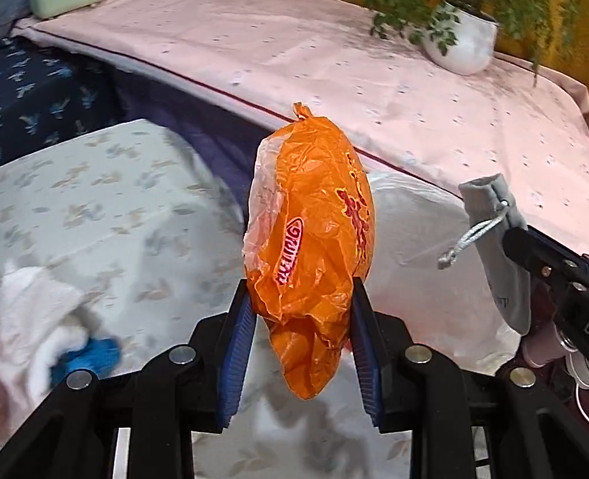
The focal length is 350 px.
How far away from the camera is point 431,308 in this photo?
472 mm

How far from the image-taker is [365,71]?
54.0cm

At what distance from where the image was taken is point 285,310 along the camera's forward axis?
4.13 inches

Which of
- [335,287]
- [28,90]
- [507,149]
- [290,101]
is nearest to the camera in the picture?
[335,287]

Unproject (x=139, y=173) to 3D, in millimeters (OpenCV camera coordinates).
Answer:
(-173, -70, 361)

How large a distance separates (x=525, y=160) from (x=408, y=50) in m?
0.376

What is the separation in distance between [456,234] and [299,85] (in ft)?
0.923

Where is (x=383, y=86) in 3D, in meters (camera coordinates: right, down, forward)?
(0.144, -0.242, 0.513)

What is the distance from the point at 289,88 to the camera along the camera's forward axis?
43.1 cm

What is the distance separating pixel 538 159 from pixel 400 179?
28.9 centimetres

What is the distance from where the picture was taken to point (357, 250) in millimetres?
120

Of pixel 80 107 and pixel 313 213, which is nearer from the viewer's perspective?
pixel 313 213

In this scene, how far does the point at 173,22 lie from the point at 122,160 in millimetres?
412

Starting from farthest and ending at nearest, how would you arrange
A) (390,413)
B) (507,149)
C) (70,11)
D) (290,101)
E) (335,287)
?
(70,11) > (507,149) > (290,101) > (335,287) > (390,413)

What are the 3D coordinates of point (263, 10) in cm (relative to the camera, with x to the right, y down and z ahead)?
(-7.6, -53.5, 70.1)

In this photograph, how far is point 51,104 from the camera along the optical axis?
0.560m

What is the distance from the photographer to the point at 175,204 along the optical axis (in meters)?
0.343

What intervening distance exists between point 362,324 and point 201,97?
17.48 inches

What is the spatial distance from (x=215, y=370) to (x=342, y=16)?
90.4cm

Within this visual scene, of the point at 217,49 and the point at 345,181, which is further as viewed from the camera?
the point at 217,49

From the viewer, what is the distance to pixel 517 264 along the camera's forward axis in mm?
168

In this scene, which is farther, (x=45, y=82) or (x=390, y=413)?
(x=45, y=82)

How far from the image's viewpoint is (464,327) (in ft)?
1.306
